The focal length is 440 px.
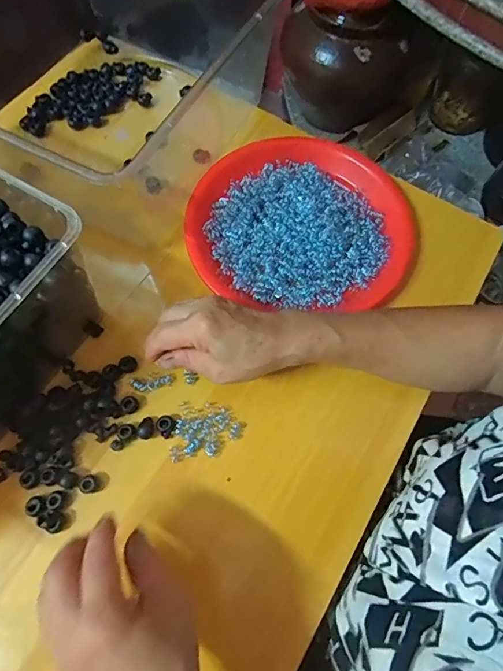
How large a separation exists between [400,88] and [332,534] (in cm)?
107.8

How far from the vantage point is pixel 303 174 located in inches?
18.87

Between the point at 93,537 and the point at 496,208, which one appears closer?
the point at 93,537

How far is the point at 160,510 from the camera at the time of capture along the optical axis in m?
0.374

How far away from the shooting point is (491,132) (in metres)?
1.078

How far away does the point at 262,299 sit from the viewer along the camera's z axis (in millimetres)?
427

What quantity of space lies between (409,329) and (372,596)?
194mm

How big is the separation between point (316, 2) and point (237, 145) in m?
0.579

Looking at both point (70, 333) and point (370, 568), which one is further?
point (70, 333)

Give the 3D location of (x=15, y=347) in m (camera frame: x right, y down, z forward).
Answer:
(-0.211, 0.009, 0.403)

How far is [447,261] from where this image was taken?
19.89 inches

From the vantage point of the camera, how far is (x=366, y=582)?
29.6 cm

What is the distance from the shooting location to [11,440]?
1.279 ft

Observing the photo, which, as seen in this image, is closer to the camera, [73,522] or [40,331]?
[73,522]

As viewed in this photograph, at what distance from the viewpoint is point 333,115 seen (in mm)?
1042

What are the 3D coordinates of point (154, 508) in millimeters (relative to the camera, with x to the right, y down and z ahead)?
(-80, 141, 373)

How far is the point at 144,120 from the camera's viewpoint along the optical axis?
528 millimetres

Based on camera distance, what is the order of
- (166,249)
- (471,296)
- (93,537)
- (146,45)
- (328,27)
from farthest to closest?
(328,27)
(146,45)
(471,296)
(166,249)
(93,537)

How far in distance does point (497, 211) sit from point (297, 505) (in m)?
0.915

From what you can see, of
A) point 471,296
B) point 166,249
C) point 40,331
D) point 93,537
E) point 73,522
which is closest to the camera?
point 93,537

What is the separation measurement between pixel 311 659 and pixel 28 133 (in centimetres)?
61.3

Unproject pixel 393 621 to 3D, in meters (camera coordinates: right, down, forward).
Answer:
(0.081, 0.161, 0.256)

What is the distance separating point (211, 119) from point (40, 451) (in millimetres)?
411
